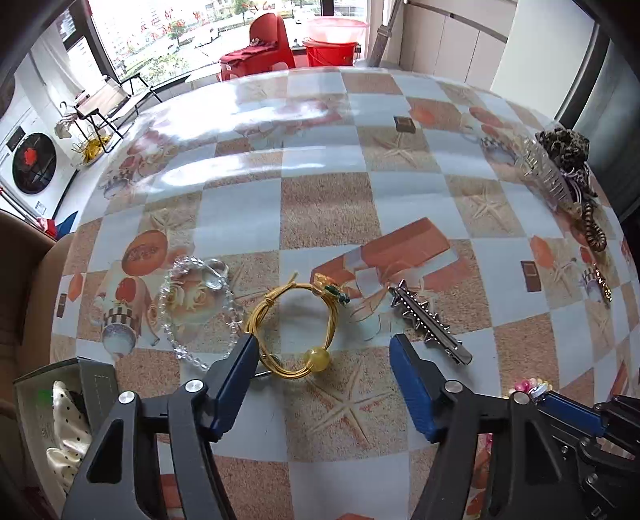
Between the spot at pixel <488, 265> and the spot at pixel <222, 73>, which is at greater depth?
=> spot at pixel <222, 73>
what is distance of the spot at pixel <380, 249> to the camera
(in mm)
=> 153
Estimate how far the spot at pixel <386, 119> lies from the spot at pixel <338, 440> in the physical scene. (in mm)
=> 266
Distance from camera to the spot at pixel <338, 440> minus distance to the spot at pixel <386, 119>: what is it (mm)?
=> -94
